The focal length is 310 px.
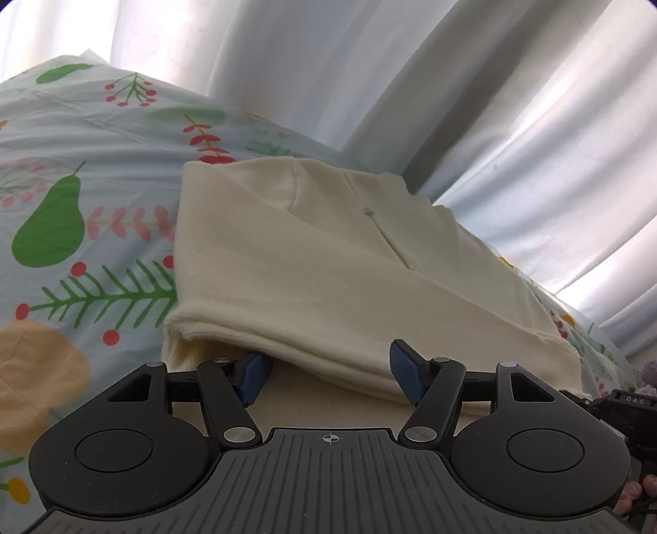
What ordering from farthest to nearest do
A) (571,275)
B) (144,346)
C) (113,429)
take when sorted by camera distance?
(571,275) > (144,346) > (113,429)

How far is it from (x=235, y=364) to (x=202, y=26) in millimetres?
378

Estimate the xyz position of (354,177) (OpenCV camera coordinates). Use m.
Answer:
(0.024, -0.091, 0.287)

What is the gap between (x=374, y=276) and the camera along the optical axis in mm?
219

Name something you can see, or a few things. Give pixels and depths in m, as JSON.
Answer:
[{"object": "bedsheet", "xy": [82, 136], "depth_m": 0.184}, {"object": "white curtain", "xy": [513, 123], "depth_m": 0.291}, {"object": "cream garment", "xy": [311, 263], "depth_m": 0.199}]

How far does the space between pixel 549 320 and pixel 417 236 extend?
9.23 inches

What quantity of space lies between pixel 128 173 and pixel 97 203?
0.038 m

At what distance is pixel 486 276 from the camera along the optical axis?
0.315 m

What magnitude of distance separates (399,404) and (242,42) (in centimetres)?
36.5

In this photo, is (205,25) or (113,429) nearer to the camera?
(113,429)

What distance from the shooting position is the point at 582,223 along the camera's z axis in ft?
1.185

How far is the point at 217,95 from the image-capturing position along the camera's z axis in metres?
0.306

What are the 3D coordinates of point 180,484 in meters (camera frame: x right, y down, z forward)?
(-0.028, 0.040, 0.042)

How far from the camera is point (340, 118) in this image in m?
0.329

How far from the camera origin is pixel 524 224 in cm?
39.6

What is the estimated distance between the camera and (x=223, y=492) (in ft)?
0.137

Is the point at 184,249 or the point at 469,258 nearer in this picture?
the point at 184,249

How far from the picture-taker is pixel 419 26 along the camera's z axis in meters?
0.227
